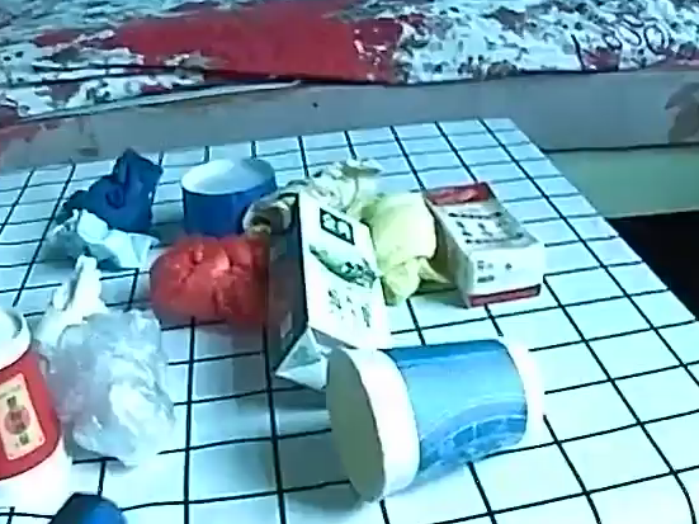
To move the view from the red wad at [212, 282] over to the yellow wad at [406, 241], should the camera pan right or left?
Right.

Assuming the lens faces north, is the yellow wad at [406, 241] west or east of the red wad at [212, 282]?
East.

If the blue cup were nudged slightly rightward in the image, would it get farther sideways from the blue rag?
Yes.

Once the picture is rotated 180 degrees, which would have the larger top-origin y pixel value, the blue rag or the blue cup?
The blue rag.

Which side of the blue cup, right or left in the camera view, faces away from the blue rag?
Right.

